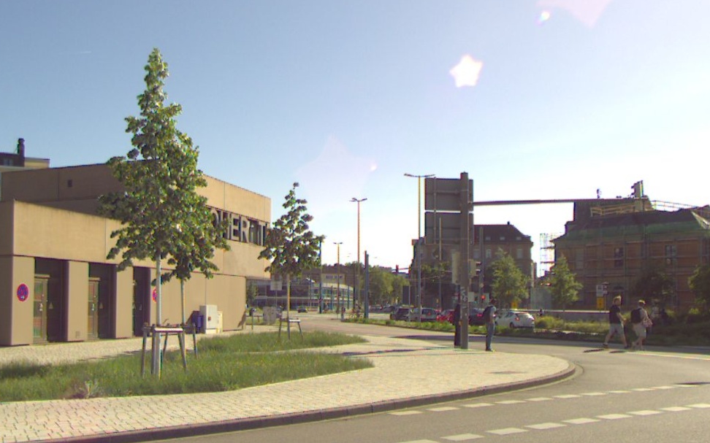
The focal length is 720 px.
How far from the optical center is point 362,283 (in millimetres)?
76895

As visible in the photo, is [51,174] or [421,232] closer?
[421,232]

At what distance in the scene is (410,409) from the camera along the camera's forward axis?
982 cm

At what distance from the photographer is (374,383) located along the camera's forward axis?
12.0 m

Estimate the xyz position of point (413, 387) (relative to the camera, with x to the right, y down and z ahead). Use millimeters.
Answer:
(882, 2500, 11384)

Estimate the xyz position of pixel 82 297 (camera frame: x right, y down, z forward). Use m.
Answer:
(-10.03, 2.65, 25.30)

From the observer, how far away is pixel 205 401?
976 centimetres

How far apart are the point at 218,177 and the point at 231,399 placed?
91.2 feet

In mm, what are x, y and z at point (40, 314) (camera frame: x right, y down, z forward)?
(-10606, 2992, 22914)

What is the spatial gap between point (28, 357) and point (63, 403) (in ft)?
27.9

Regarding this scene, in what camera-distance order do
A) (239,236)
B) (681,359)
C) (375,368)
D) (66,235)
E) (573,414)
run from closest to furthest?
(573,414) < (375,368) < (681,359) < (66,235) < (239,236)

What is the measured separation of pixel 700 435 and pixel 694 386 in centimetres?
528

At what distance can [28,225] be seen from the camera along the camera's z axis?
74.5 feet

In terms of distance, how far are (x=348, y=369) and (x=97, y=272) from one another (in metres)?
15.1

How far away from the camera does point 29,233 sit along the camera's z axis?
889 inches

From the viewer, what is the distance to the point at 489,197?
27.8m

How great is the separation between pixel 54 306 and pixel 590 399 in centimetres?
1926

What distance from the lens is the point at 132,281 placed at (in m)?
29.4

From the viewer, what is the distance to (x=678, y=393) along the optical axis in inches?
466

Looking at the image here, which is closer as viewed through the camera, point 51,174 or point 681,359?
point 681,359

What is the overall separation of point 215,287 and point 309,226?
11.6 meters

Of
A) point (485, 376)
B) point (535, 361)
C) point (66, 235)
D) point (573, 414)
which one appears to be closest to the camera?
point (573, 414)
